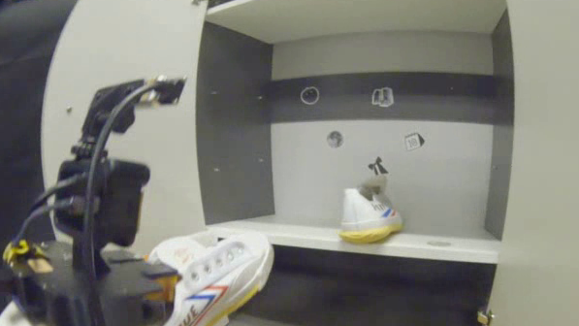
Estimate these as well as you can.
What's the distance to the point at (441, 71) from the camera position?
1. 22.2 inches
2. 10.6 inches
1
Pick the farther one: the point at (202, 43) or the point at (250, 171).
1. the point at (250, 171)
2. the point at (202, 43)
1
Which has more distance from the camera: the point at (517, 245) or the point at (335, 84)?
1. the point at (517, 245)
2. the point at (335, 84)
2
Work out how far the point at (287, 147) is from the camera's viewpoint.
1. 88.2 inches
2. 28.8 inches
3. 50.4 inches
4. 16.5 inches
2
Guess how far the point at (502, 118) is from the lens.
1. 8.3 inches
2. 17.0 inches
2
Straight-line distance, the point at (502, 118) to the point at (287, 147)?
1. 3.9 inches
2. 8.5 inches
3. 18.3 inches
3
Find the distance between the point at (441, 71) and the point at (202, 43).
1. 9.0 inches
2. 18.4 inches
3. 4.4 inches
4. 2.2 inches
2
